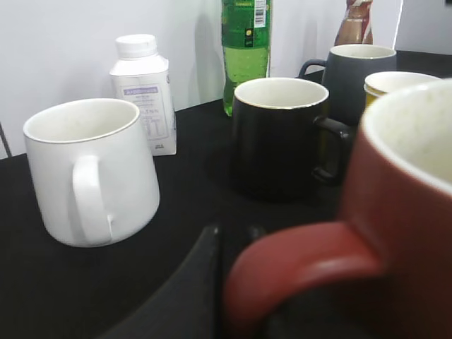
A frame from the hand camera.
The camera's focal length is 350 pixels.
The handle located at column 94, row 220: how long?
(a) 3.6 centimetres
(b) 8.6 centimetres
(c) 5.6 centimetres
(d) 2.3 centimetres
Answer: c
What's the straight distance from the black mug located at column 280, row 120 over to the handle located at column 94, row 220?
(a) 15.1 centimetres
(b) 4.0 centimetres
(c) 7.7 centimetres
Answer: a
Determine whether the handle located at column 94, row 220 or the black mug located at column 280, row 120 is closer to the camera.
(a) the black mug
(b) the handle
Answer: b
